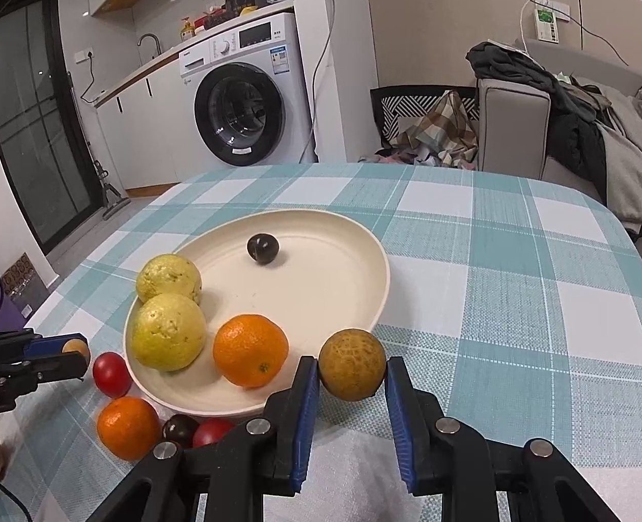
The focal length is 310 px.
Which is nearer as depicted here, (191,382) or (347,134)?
(191,382)

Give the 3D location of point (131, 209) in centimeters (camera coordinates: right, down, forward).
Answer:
(-136.5, -40.0, 192.2)

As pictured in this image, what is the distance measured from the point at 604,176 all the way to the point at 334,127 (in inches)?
37.62

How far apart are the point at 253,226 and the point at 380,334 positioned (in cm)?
16.1

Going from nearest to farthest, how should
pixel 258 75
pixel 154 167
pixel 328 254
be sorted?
pixel 328 254 → pixel 258 75 → pixel 154 167

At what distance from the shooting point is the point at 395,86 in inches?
52.68

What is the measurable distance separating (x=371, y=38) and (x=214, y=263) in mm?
1500

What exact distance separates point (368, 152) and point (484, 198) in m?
1.208

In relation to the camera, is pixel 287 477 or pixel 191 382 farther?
pixel 191 382

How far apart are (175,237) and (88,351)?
194mm

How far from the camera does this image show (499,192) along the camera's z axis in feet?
1.016

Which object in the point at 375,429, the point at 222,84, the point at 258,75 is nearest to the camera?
the point at 375,429

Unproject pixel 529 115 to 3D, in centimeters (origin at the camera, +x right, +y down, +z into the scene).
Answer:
(52.3, -39.7, 61.2)

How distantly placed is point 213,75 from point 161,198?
931 millimetres

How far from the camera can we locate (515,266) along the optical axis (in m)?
0.212

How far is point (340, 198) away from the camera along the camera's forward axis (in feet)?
1.142

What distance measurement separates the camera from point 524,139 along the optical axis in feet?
2.170

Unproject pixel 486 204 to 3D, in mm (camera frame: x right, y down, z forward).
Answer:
(172, -63, 292)

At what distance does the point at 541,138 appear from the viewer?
0.633m

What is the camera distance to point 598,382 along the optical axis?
0.389ft

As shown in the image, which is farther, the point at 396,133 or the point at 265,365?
the point at 396,133

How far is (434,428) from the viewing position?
0.241 ft

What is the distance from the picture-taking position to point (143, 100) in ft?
4.804
